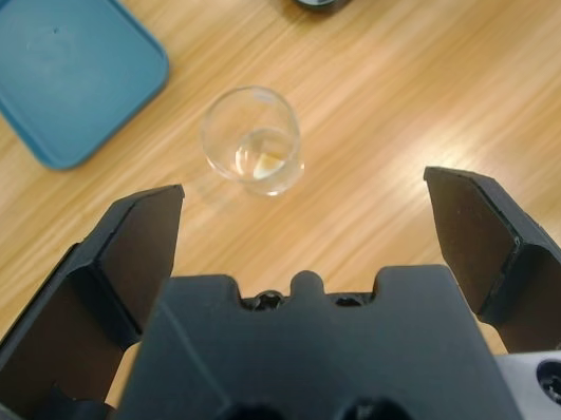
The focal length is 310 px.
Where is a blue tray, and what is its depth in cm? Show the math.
Position in the image: (56, 53)
Edges: (2, 112), (116, 0)
Apparent span = sqrt((116 - 2)**2 + (112 - 0)**2) = 160 px
True span ~ 16.9 cm
Distance = focal length * true span / apparent span = 310 * 16.9 / 160 = 32.7 cm
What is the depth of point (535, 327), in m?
0.075
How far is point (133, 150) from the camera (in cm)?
31.4
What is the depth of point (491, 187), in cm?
8.8
